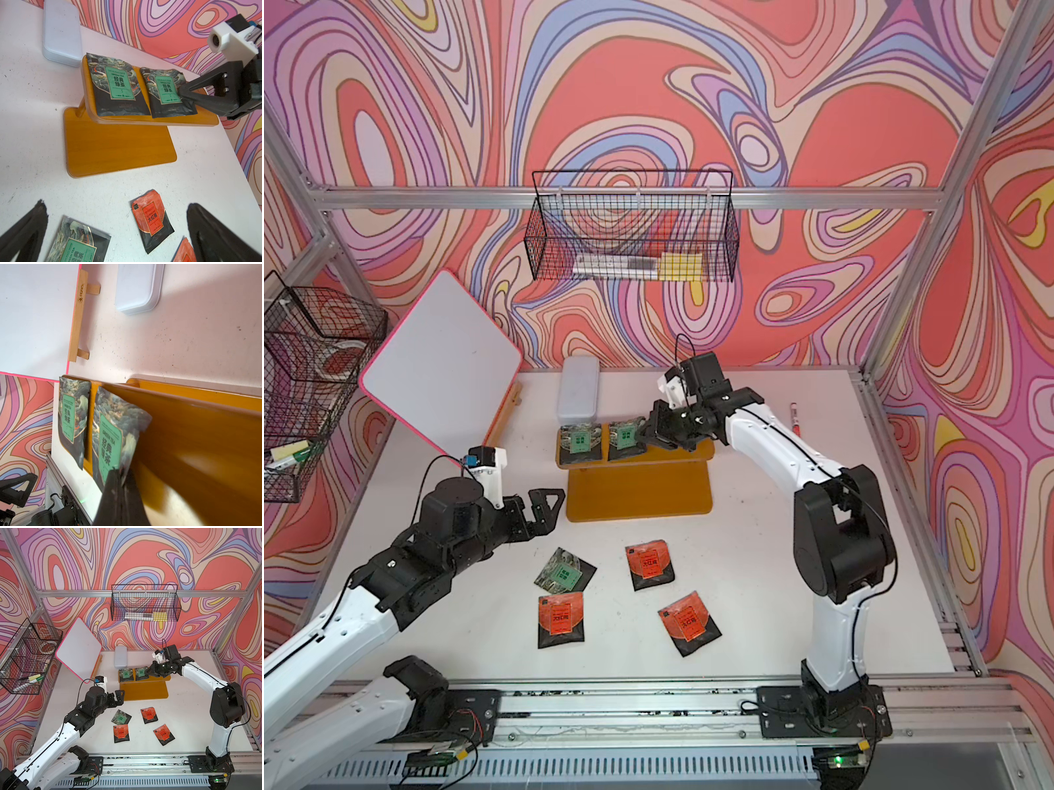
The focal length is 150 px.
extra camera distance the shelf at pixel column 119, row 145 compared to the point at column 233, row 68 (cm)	10.4
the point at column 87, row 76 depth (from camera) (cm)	17.9
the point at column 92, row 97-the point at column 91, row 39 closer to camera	point at column 92, row 97
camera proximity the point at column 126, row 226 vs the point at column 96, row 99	point at column 96, row 99
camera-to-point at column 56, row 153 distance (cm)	25.5
